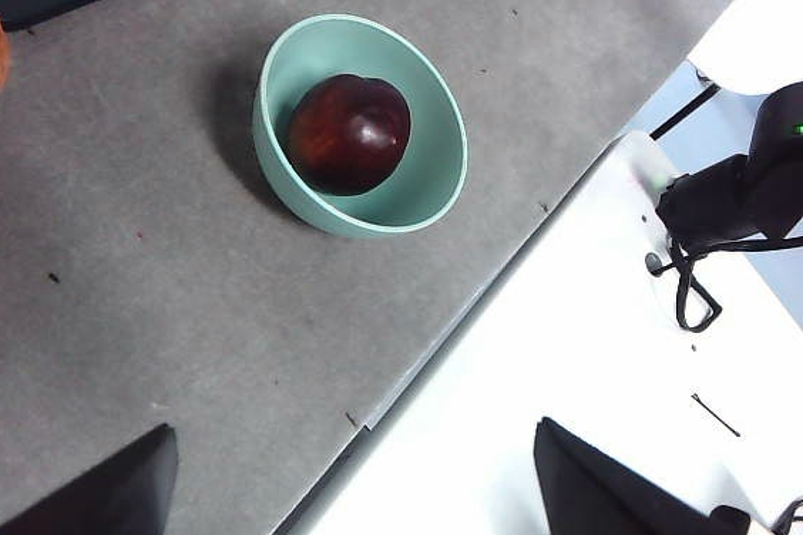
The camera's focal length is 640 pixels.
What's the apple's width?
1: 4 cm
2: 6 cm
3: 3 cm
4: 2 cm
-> 2: 6 cm
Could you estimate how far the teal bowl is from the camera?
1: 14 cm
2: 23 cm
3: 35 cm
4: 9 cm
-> 3: 35 cm
